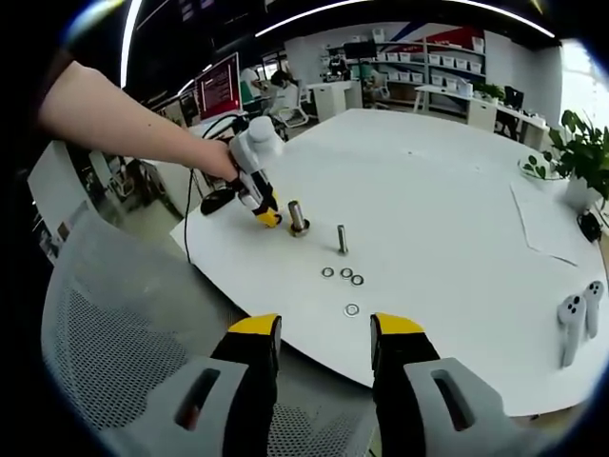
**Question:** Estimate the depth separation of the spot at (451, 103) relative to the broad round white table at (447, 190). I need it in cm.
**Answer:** roughly 292.9 centimeters

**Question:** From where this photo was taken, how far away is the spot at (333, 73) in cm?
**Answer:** roughly 371.2 centimeters

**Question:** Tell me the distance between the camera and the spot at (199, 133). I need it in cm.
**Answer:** roughly 60.4 centimeters

